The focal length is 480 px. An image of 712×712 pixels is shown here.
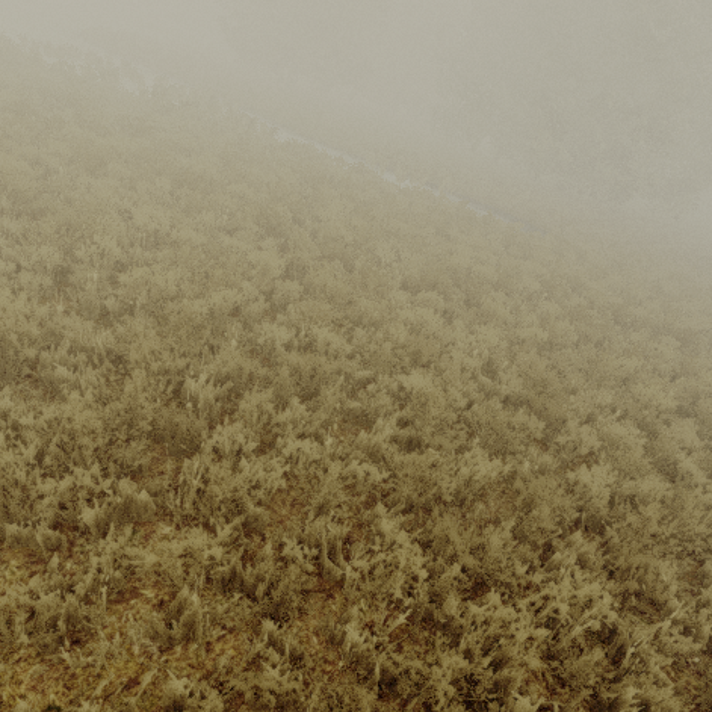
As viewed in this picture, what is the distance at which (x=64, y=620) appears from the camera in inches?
119

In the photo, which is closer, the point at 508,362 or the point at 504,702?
the point at 504,702

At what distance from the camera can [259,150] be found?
16045mm

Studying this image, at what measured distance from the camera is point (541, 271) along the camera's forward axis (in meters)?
12.7

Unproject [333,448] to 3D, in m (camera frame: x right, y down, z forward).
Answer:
(-0.21, 0.93, 4.84)

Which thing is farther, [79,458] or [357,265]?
[357,265]

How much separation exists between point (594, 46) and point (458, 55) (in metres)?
9.78

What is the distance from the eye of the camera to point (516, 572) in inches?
152

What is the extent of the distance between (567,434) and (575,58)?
1164 inches

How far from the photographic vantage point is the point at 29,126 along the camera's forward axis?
10866 mm

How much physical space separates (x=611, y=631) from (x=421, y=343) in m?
3.97

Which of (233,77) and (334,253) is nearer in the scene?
(334,253)

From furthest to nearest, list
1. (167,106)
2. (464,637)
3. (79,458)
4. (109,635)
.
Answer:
(167,106), (79,458), (464,637), (109,635)

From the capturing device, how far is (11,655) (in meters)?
2.94

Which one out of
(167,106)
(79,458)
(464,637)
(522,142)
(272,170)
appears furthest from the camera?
(522,142)

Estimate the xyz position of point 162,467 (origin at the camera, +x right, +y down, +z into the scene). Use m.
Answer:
(-1.73, 1.02, 4.46)

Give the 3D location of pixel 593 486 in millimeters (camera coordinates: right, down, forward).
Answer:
(2652, 1452, 5142)

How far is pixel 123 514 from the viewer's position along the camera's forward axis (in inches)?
150

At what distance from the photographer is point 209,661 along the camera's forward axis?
3142mm

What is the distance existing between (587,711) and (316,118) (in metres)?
30.1
